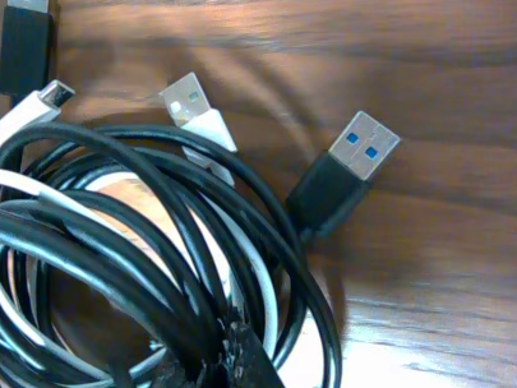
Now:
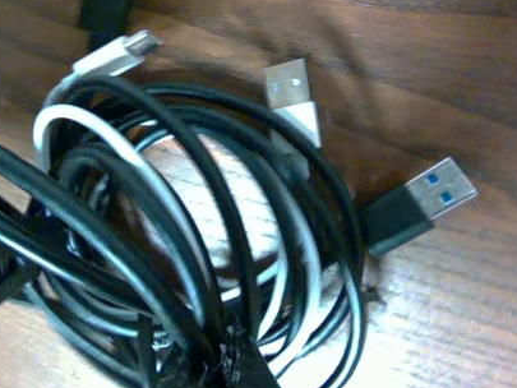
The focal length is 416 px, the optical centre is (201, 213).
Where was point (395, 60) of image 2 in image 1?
[513, 119]
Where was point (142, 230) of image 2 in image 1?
hidden
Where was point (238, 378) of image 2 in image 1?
on the gripper
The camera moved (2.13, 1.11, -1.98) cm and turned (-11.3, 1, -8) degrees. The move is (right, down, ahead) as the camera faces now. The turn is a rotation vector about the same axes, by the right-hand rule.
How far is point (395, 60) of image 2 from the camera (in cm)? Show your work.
Match in image 1: (513, 119)
Lens distortion: small
Without the rotation = (513, 119) rotated by (11.3, -1, 8) degrees = (535, 77)
Shift in x = 535 − 395 = 140 px
Pixels from centre = 535 − 201 = 334 px
Depth = (focal length × move right − pixels from centre × move ahead) ÷ shift = (416 × 2.13 − 334 × (-1.98)) ÷ 140 = (886.08 − (-661.32)) ÷ 140 = 1547.4 ÷ 140 = 11.1 cm
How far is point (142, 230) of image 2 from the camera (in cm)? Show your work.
Match in image 1: hidden, so can't triangulate
Estimated depth ≈ 15.1 cm
